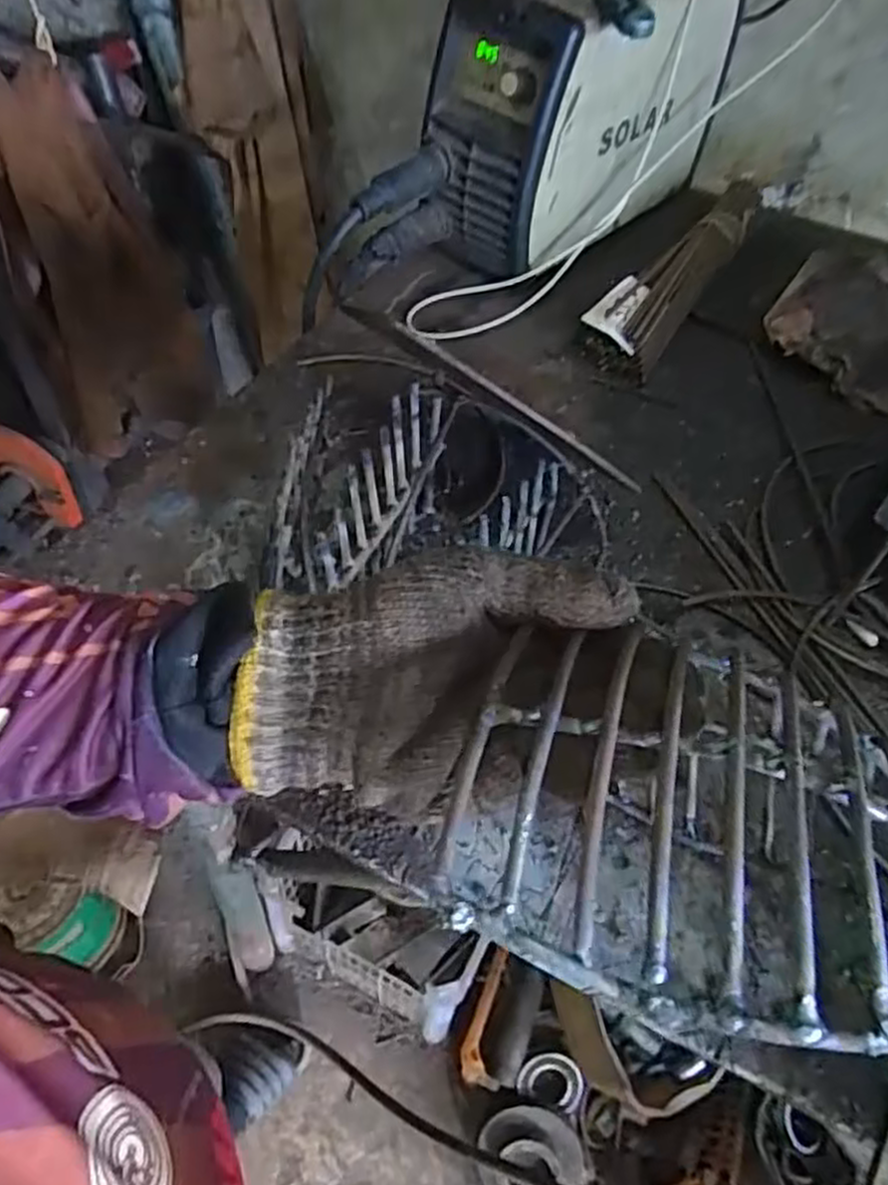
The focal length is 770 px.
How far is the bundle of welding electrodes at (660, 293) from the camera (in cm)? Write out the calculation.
Endpoints: (746, 177), (607, 372)
Physical size ≈ 24.7 cm
Size in pixels = √((746 − 607)² + (372 − 177)²) = 239 px
Distance from the camera = focal length × physical size / size in pixels = 770 × 24.7 / 239 = 79.6 cm
